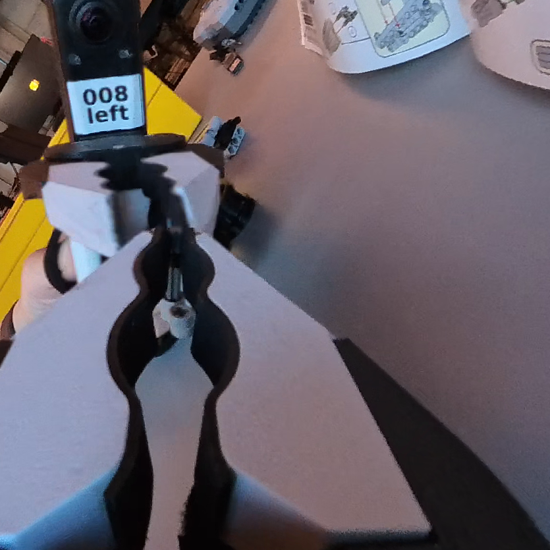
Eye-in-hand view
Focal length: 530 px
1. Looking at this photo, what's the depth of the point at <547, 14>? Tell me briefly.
It's roughly 15.0 cm from the lens.
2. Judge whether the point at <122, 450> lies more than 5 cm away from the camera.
yep
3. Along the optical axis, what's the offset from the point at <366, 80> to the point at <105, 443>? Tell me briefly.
Just about -20.0 cm.
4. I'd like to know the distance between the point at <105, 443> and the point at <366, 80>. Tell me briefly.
approx 24.1 cm
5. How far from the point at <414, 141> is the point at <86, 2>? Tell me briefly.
It comes to 16.4 cm.
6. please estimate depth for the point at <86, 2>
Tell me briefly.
Estimated at 24.1 cm.
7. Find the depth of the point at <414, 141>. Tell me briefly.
It's 21.3 cm away.
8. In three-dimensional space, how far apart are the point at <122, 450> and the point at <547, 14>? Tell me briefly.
It's about 14.8 cm.
